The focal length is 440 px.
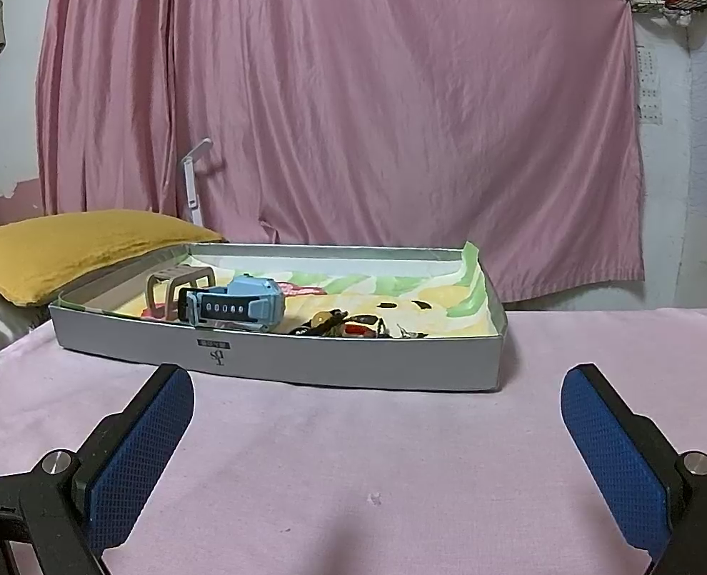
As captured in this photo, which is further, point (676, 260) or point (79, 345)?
point (676, 260)

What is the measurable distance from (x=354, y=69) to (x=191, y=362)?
123.6cm

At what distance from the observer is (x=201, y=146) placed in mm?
1457

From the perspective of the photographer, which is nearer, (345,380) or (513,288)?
(345,380)

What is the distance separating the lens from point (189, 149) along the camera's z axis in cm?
149.7

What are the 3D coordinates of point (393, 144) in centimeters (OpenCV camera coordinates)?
(12.2, -44.4, 131.7)

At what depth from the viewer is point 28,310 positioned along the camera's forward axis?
0.58 meters

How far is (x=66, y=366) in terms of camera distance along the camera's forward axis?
28.2cm

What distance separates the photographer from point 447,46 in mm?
1169

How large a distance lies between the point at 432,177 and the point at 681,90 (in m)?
0.95

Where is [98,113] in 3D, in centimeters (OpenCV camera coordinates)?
(-110.1, -70.7, 154.0)

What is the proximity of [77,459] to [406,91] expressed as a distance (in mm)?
1350

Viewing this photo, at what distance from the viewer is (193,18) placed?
134.0cm

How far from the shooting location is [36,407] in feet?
0.74

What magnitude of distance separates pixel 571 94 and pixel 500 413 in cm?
126.0

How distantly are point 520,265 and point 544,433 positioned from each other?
1217mm

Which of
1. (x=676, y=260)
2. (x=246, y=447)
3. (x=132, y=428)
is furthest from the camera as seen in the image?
(x=676, y=260)

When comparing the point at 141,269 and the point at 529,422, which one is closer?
the point at 529,422

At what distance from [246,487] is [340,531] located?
0.165ft

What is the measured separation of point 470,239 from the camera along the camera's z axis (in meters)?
1.36

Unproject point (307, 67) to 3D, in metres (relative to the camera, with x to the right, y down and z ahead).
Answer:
(-0.159, -0.719, 1.313)

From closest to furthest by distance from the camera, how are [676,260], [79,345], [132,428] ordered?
[132,428], [79,345], [676,260]

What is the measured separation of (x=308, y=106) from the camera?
1358 millimetres
